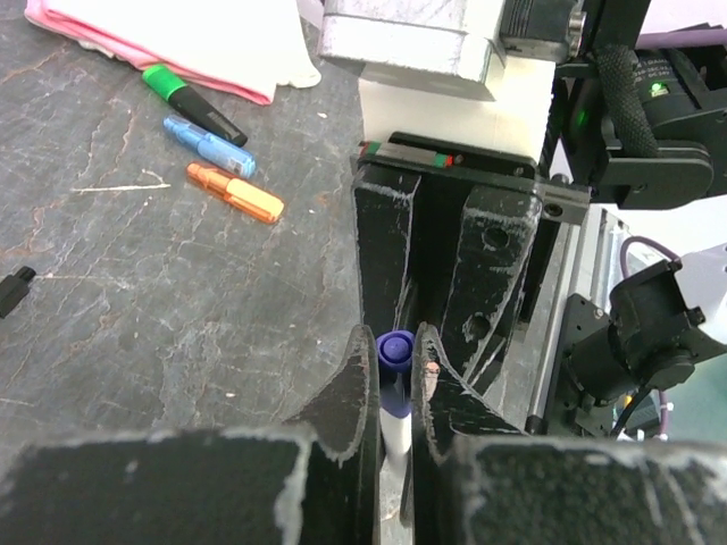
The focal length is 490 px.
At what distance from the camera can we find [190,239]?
0.400 m

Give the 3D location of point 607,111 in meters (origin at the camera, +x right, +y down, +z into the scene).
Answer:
(0.107, -0.071, 0.206)

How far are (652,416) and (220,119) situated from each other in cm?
51.7

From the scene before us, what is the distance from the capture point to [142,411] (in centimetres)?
31.9

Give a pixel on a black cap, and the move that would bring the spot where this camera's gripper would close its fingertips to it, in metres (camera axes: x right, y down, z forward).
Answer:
(7,292), offset (-0.229, -0.007, 0.171)

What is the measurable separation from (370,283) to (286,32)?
481 mm

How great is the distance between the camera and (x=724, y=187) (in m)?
0.222

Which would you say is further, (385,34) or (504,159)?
(504,159)

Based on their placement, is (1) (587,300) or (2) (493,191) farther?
(1) (587,300)

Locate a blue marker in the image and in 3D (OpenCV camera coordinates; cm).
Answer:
(208, 145), at (-13.2, -10.9, 43.5)

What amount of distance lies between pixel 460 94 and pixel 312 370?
28.0 centimetres

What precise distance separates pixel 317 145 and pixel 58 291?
276mm

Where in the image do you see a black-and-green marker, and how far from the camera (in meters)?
[192, 102], 0.460 meters

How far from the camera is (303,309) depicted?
404mm

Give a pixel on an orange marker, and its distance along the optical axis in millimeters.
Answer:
[236,193], 427 millimeters

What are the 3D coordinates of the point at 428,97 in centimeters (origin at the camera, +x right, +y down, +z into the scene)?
(2.0, -5.4, 14.9)

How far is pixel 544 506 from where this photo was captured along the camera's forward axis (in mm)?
30

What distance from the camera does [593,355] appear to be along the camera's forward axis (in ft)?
1.442

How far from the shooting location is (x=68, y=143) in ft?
1.329

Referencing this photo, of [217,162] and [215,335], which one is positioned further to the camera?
[217,162]

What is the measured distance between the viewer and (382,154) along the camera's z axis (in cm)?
15.8
